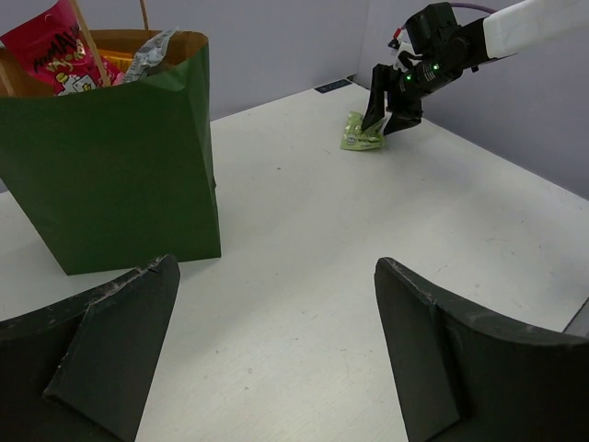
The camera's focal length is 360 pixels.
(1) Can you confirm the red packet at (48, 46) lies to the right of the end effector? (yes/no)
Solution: no
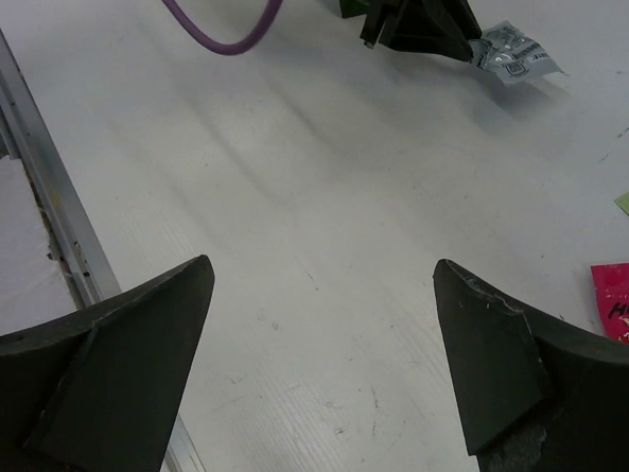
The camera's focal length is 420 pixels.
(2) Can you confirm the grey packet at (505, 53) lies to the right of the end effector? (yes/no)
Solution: yes
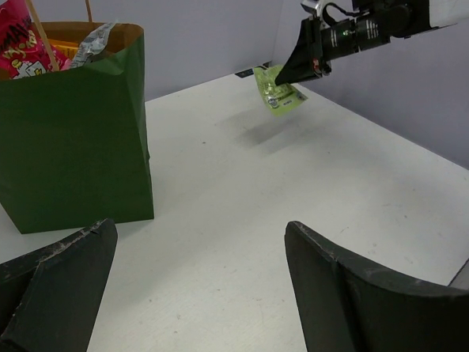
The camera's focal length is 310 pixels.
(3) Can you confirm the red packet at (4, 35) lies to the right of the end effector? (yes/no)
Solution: no
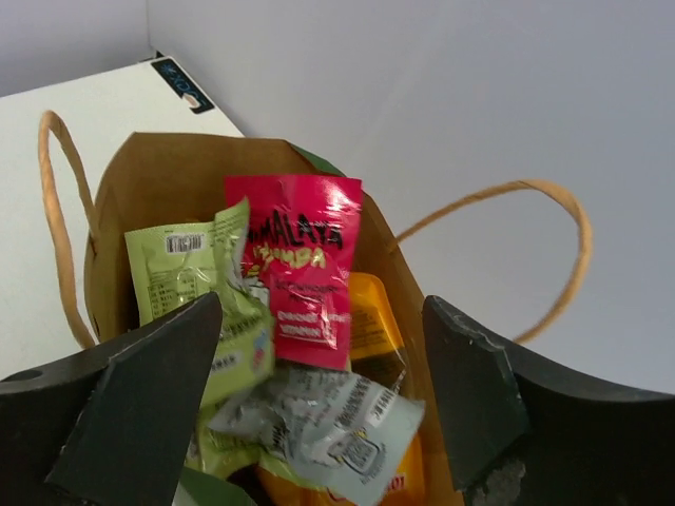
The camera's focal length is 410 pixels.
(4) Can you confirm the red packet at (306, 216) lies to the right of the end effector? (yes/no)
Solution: no
